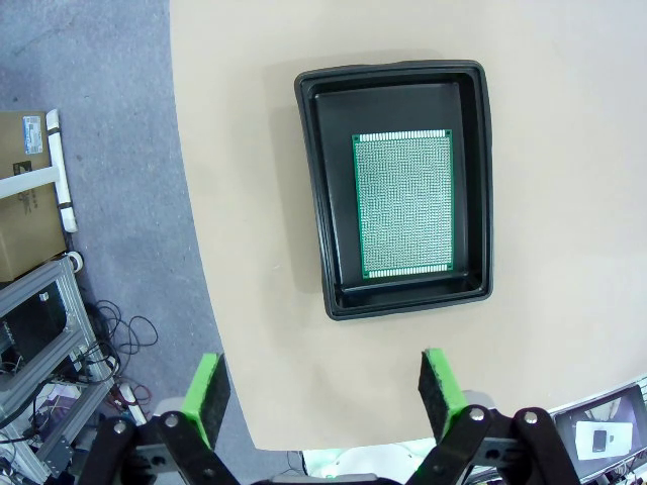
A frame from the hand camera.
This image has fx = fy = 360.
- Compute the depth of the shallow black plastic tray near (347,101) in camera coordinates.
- About 26.2 centimetres from the camera.
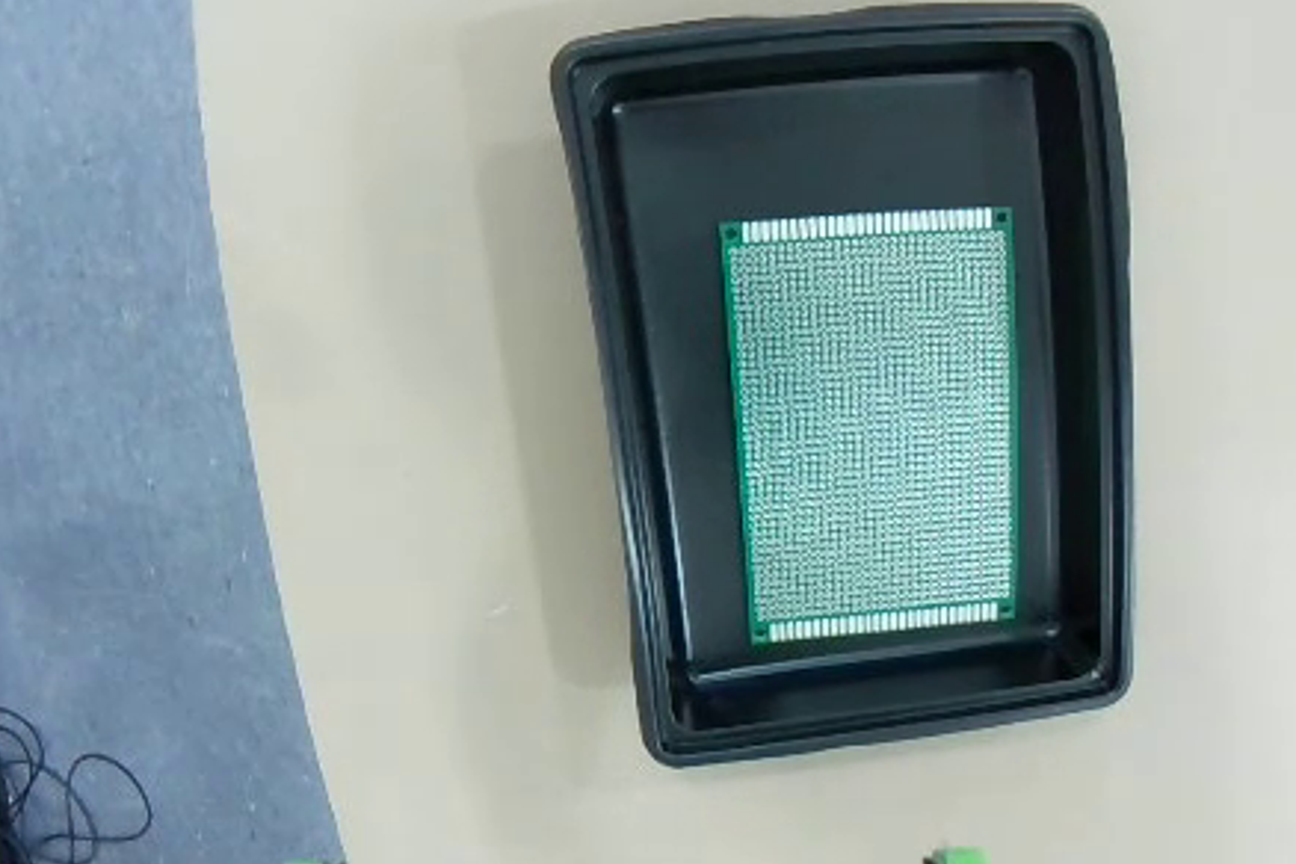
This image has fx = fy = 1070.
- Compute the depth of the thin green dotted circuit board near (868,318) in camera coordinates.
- About 27.9 centimetres from the camera.
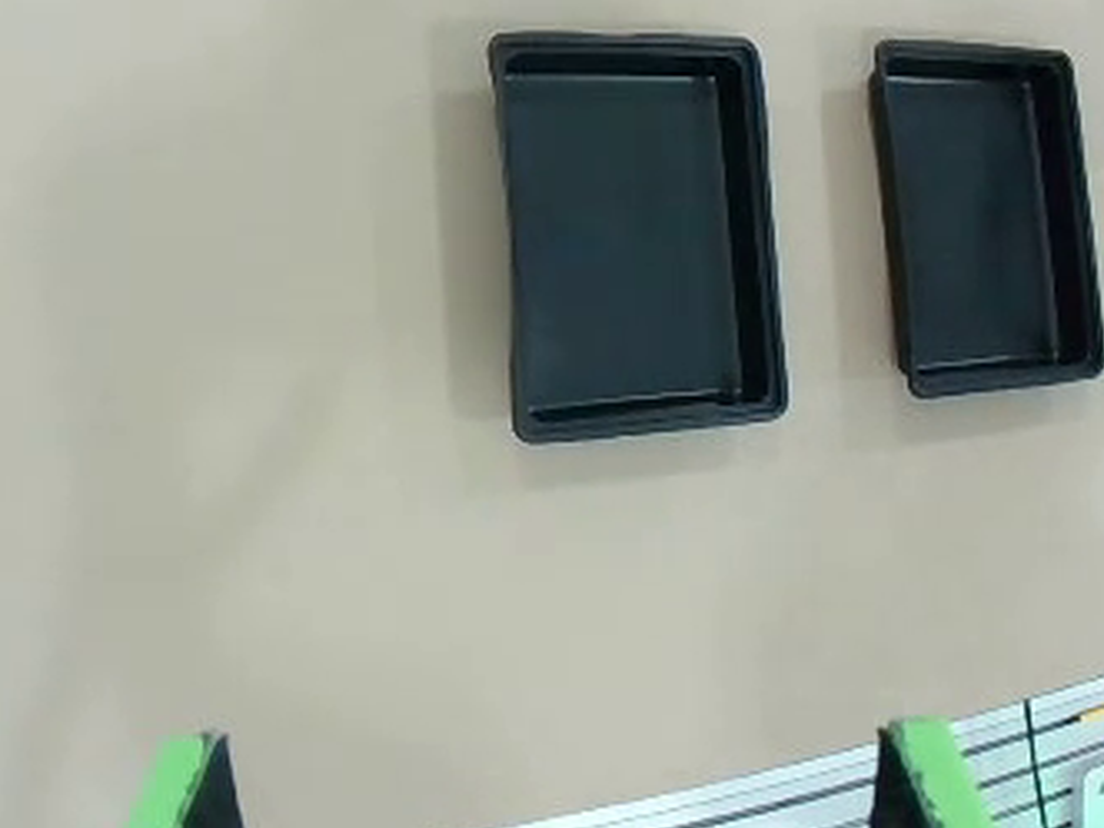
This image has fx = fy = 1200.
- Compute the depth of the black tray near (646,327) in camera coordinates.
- About 59.1 centimetres from the camera.
